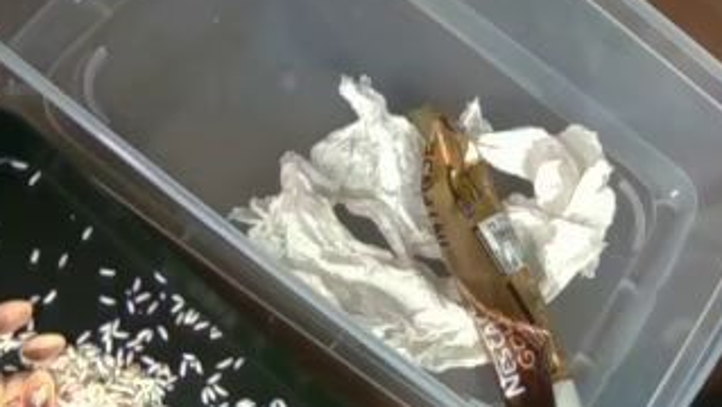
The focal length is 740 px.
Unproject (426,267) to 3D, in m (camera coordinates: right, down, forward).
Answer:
(0.032, 0.031, 0.350)

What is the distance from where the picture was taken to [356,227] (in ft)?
1.19

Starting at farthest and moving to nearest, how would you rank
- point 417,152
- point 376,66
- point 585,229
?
point 376,66 > point 417,152 > point 585,229

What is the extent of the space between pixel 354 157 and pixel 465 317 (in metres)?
0.10

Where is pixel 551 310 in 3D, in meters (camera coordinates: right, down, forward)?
(0.097, 0.055, 0.364)

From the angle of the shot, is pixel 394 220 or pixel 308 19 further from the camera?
pixel 308 19

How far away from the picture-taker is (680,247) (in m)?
0.37

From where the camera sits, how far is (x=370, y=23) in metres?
0.40

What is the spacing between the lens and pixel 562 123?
392 mm

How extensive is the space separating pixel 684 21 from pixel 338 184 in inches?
9.50

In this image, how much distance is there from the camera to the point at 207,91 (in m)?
0.38

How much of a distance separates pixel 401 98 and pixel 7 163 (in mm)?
185

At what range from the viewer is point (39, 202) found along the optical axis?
0.36 metres

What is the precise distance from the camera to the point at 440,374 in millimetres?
347

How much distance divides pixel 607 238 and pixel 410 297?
0.380 feet

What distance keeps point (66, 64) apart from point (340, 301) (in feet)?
0.57

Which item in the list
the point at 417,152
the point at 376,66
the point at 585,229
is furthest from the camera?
the point at 376,66

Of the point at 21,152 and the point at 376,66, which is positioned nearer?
the point at 21,152

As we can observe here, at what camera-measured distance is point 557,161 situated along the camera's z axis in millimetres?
353

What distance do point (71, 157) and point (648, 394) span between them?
279mm

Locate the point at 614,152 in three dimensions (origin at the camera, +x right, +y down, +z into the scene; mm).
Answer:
(140, -28, 389)

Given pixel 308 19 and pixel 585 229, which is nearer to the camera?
pixel 585 229

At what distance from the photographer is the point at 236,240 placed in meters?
0.28
